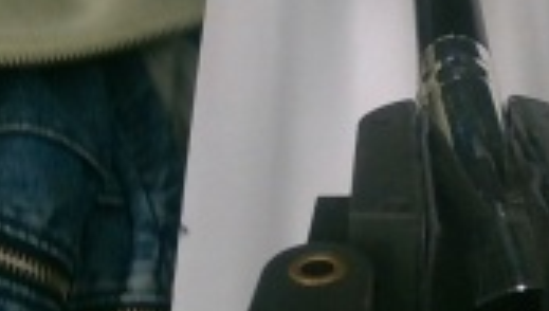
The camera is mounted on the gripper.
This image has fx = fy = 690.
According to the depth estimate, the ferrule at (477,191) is 7cm from the camera.
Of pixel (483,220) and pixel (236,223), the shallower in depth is pixel (483,220).
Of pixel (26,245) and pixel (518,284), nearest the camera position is pixel (518,284).
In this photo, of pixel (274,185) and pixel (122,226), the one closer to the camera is pixel (274,185).
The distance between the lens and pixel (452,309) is 7cm.
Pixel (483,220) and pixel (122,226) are 24cm apart.
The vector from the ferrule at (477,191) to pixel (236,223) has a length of 17cm.
